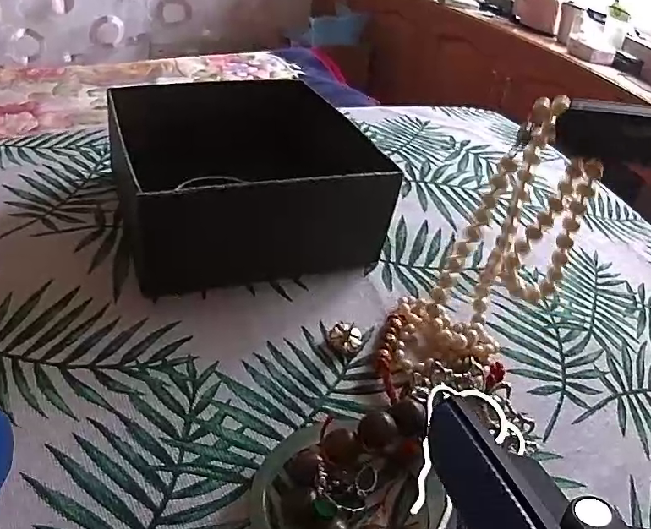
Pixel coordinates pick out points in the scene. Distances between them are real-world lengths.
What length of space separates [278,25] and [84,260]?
218.0 cm

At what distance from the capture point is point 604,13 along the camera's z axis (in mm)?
1467

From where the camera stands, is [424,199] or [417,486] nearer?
[417,486]

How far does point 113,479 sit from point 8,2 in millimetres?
2043

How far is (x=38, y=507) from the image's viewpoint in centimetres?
14.0

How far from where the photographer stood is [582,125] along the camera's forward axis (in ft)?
0.535

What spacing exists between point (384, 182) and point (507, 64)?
1439mm

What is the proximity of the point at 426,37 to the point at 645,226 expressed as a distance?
1504 millimetres

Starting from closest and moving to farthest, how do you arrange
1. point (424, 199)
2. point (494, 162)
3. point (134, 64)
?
1. point (424, 199)
2. point (494, 162)
3. point (134, 64)

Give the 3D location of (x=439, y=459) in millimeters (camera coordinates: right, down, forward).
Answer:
(26, 42, 107)

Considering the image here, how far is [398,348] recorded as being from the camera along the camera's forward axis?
9.11 inches

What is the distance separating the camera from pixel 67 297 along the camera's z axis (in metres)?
0.218

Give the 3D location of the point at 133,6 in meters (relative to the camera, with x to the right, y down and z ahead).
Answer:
(-0.732, -1.048, 1.801)

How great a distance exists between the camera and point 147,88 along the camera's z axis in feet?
0.932

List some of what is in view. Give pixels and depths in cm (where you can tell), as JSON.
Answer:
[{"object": "cluttered wooden counter", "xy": [517, 40], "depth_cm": 139.0}, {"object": "strand", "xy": [545, 224]}, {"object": "open black box", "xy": [256, 183]}]

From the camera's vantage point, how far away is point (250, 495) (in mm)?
161

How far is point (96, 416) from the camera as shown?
17.5 cm

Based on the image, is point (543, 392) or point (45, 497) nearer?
point (45, 497)
